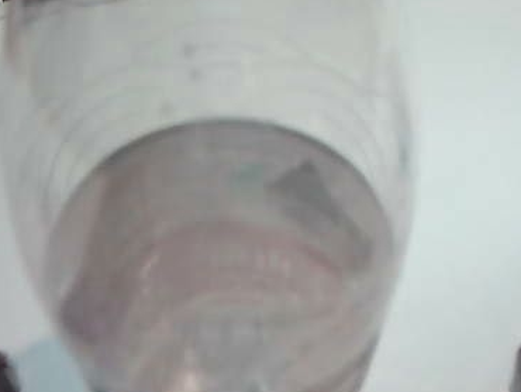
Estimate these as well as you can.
Projected onto the approach axis, the distance from the fingertips to the bottle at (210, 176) comes to 18.3 centimetres.
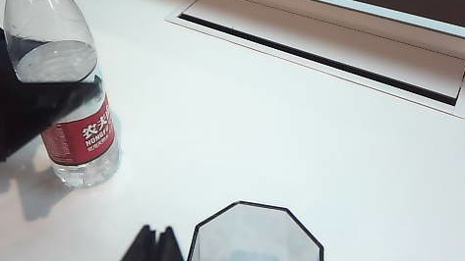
Projected onto the approach axis, the distance from the fingertips to the bottle at (58, 74) comes to 21.9 centimetres.
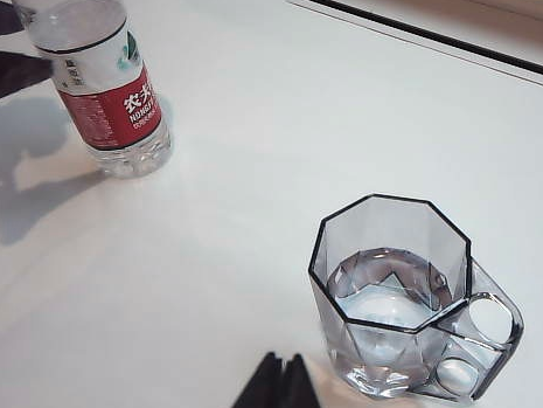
Projected onto the approach axis, the distance from the fingertips to the bottle comes to 27.3 centimetres.
